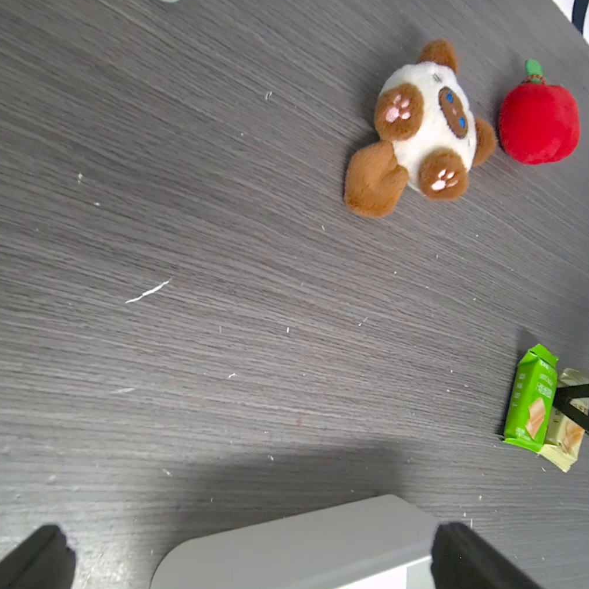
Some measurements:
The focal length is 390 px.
the red plush apple grip opening (m): 0.06
closer to camera (the red plush apple vs the plush toy at <426, 154>): plush toy
